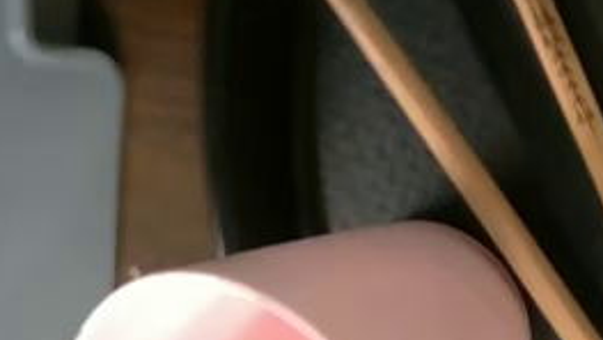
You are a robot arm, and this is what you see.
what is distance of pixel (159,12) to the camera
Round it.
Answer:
~24 centimetres.
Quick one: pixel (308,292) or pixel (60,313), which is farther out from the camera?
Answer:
Pixel (60,313).
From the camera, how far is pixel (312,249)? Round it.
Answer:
~14 centimetres.
